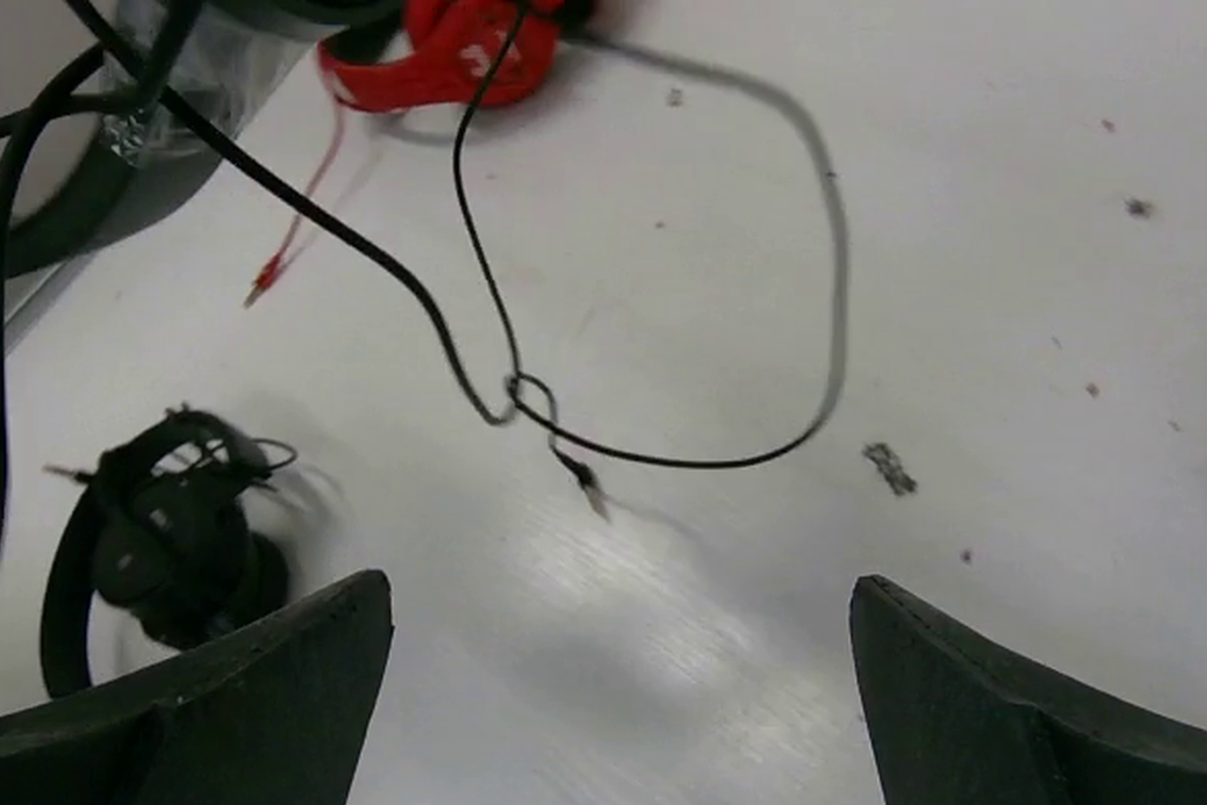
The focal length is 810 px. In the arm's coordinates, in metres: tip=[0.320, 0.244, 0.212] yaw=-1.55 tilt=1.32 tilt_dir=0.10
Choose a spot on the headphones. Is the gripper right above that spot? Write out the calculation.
Headphones: at (458, 36)
Going straight down, the gripper lands at: (777, 738)
Error right in the picture ≈ -0.140 m
Error up in the picture ≈ 0.368 m
Picture right, in the arm's axes = (cos(yaw), sin(yaw)) = (cos(-1.55), sin(-1.55)) = (0.021, -1.000)
Picture up, in the arm's axes = (-sin(yaw), cos(yaw)) = (1.000, 0.021)
Move = error right × picture right + error up × picture up = -0.140 × (0.021, -1.000) + 0.368 × (1.000, 0.021) = (0.365, 0.148) m
New position = tip + move = (0.320, 0.244) + (0.365, 0.148) = (0.685, 0.392) m
Length of the move = √(0.365² + 0.148²) = 0.394 m
Lined up (within 0.02 m)? 0.394 ≥ 0.02, so no
